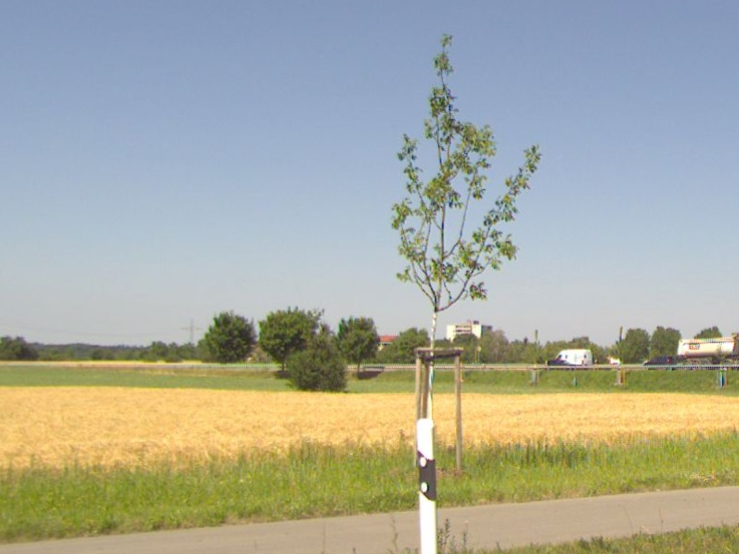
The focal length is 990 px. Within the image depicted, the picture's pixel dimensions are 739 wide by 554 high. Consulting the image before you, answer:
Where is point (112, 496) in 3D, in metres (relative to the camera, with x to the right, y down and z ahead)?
(-2.86, 2.42, 11.91)

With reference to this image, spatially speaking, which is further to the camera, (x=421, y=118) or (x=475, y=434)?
(x=475, y=434)

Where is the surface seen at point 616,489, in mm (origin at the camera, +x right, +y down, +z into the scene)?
(2990, 2490, 11649)

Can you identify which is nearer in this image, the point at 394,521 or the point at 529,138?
the point at 394,521

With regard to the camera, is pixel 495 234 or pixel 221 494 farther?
pixel 495 234

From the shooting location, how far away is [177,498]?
1178 cm

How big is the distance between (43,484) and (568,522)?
6.17 metres

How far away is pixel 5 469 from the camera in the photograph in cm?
1398

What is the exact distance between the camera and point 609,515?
379 inches

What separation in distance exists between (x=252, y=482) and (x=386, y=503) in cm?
216

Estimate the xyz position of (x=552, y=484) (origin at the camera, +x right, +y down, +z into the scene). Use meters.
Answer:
(2.32, 2.53, 12.28)

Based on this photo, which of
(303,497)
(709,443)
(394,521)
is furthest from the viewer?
(709,443)

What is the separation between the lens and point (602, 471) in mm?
13364

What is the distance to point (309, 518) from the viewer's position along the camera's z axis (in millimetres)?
10375

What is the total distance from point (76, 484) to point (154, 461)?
2476 mm

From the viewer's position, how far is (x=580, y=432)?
19.1 m

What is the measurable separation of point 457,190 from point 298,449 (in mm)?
4907

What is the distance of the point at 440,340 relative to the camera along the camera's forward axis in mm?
14417

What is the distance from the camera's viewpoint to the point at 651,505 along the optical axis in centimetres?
1021

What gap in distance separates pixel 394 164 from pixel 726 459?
665 centimetres

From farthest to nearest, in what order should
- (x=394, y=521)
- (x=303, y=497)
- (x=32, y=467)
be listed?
(x=32, y=467), (x=303, y=497), (x=394, y=521)

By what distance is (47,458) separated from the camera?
46.9 ft

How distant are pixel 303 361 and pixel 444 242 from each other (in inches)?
2566
